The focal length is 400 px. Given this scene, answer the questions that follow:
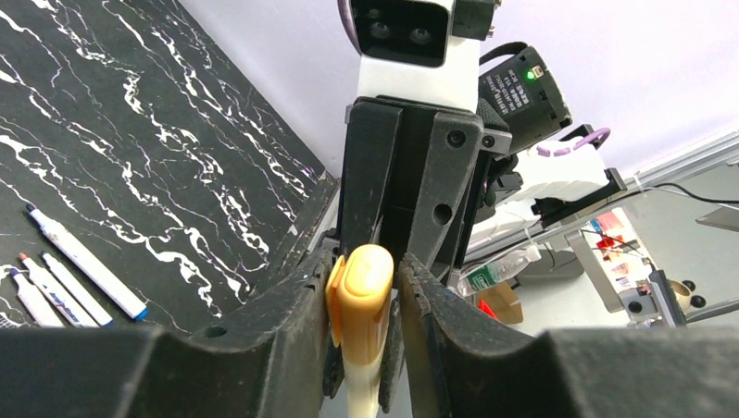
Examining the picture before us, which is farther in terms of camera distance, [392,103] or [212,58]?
[212,58]

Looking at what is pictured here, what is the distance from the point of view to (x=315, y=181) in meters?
0.735

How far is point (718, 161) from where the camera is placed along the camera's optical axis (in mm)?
648

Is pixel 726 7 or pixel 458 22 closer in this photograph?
pixel 458 22

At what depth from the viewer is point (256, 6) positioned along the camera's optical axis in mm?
674

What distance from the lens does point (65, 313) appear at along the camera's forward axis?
1.083ft

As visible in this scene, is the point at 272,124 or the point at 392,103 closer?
the point at 392,103

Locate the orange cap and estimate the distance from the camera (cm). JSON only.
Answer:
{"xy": [362, 302], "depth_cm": 11.2}

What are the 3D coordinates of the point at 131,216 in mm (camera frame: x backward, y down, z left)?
(-424, 8, 253)

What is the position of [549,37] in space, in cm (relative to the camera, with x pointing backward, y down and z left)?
(-61.6, -26.7, -28.0)

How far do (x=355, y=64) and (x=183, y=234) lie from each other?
41.4 centimetres

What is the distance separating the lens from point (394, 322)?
15.7 cm

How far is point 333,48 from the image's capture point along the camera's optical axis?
68.9 centimetres

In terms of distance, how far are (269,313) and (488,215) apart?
27.4 centimetres

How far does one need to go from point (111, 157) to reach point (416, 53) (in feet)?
1.296

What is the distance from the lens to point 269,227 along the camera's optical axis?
582 millimetres

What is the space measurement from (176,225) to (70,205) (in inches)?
4.17

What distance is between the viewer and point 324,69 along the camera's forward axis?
71.1 cm
